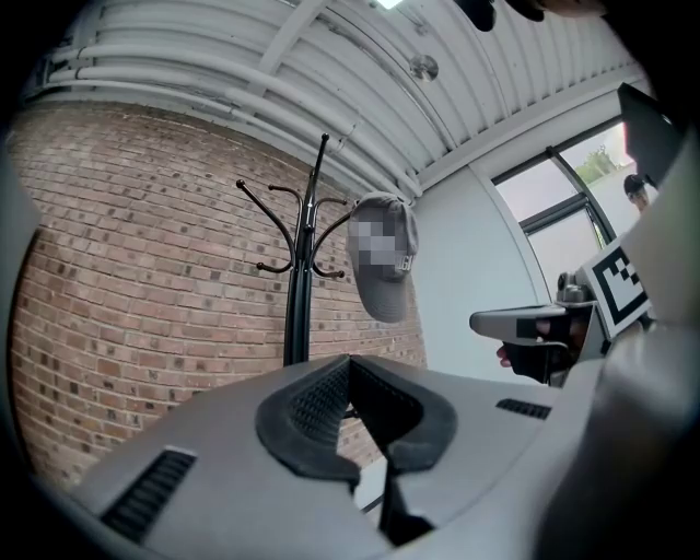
Which is further into the scene, the surface at (281,288) or the stand at (301,286)?
1. the surface at (281,288)
2. the stand at (301,286)
1
Which is further into the scene, the surface at (338,231) or the surface at (372,315)?
1. the surface at (338,231)
2. the surface at (372,315)
1
Which is further into the scene, the cap at (383,268) or the surface at (461,212)?
1. the cap at (383,268)
2. the surface at (461,212)
2
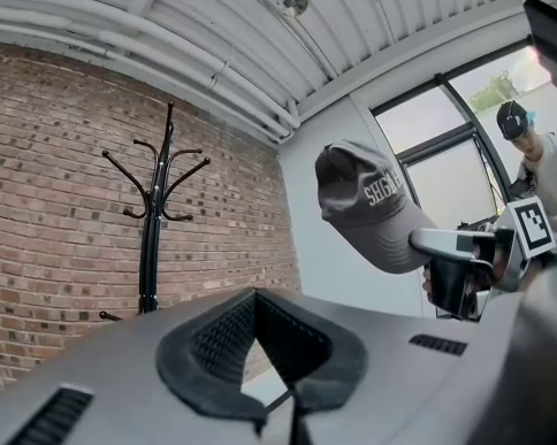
Which is further into the scene, the surface at (327,271) or the surface at (399,263)?
1. the surface at (399,263)
2. the surface at (327,271)
2
Which is further into the scene, the cap at (369,207) or the stand at (154,225)?
1. the cap
2. the stand
2
Which is further into the scene, the surface at (262,278) or the surface at (154,193)?
1. the surface at (262,278)
2. the surface at (154,193)
1
